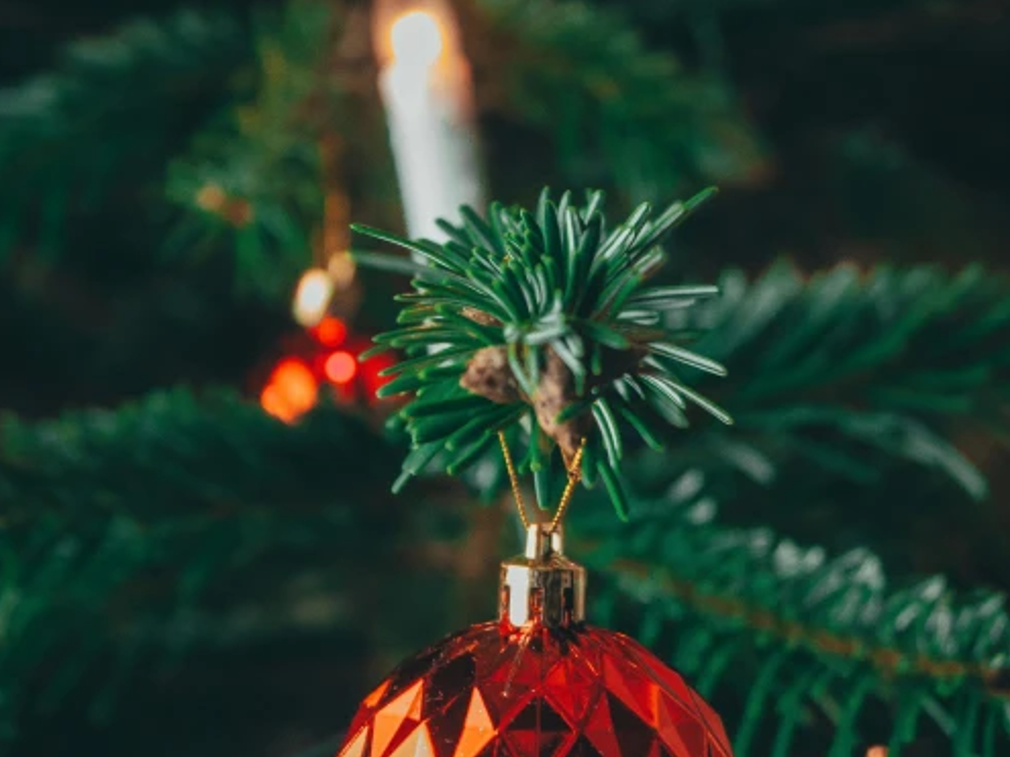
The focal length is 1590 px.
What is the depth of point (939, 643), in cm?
23.4
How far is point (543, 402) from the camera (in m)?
0.209
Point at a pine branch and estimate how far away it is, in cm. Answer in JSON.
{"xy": [835, 647], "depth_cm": 24.3}
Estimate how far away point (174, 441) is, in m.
0.294
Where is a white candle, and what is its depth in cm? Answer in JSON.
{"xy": [425, 98], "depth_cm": 33.4}
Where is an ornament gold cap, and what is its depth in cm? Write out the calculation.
Position in the image: (543, 582)
Endpoints: (539, 623), (545, 521)
Size in the image = sqrt((545 - 539)^2 + (623 - 521)^2) = 102 px
Real size ≈ 1.4 cm
Depth = focal length * real size / size in the image = 1590 * 1.4 / 102 = 21.8 cm
